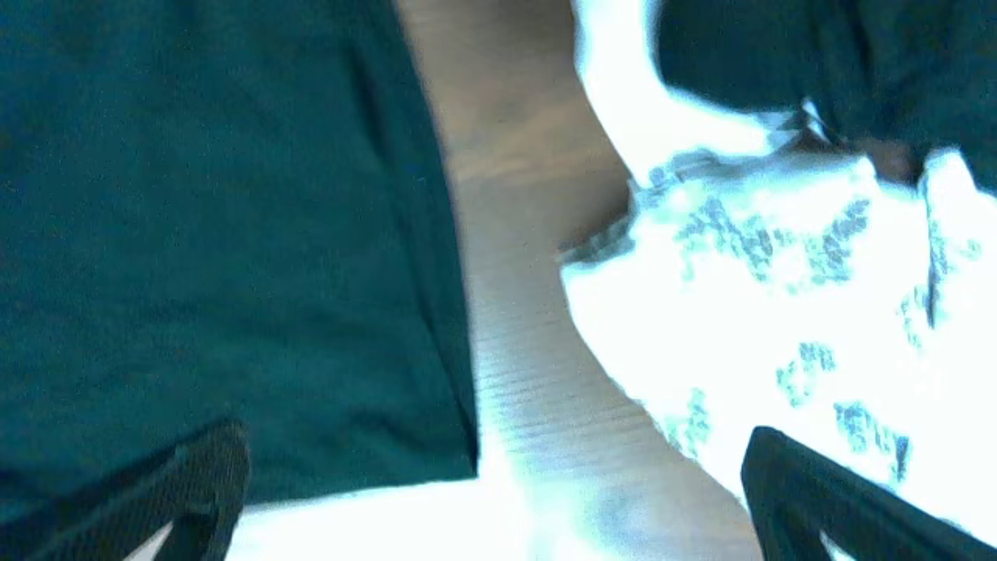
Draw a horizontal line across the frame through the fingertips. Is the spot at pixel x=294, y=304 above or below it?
above
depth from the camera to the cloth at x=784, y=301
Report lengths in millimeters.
222 millimeters
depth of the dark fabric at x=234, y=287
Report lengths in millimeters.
260 millimeters
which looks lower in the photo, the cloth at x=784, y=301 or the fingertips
the fingertips
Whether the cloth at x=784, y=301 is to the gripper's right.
yes
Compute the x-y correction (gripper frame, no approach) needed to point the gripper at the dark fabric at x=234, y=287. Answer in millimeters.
left 135 millimeters, down 41 millimeters
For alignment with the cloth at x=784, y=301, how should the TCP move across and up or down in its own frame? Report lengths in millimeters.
right 127 millimeters, down 30 millimeters
